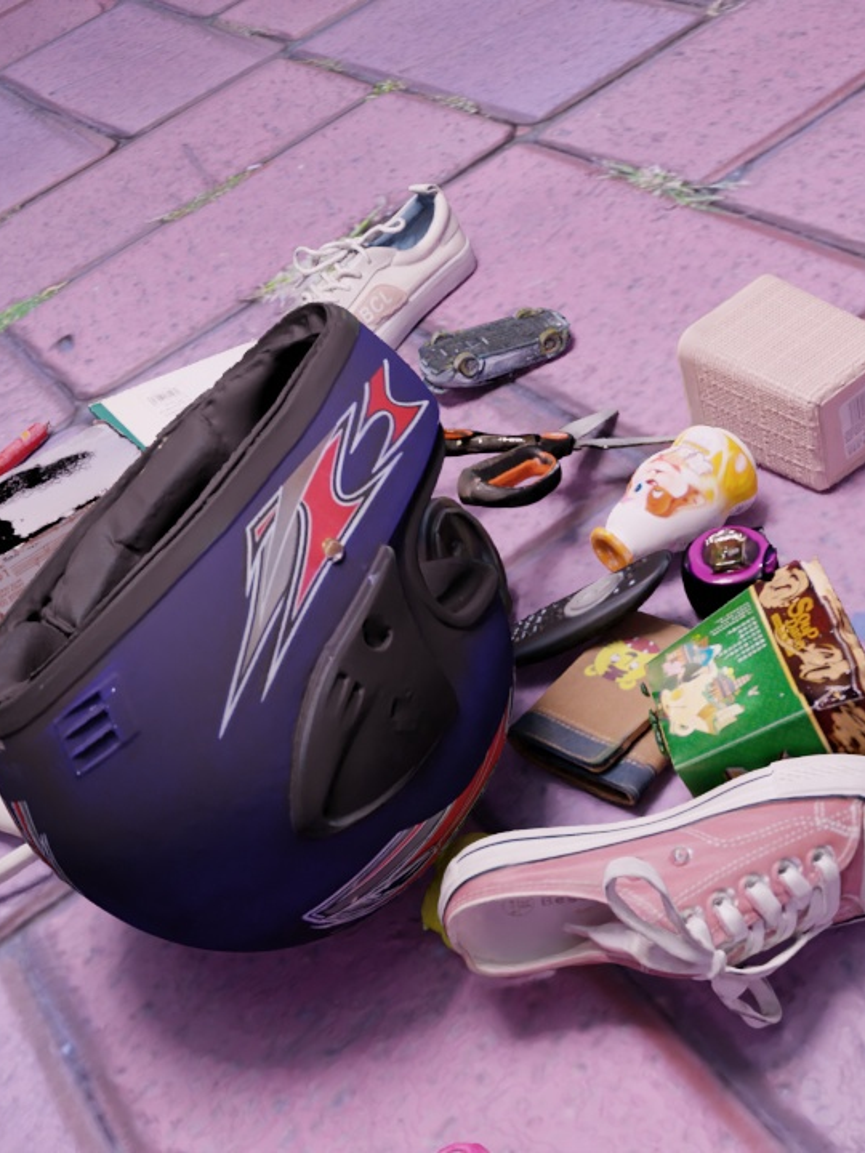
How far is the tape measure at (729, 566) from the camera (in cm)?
86.2
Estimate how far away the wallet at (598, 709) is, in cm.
82.1
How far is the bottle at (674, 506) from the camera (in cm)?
90.3
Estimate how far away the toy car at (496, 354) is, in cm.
112.2
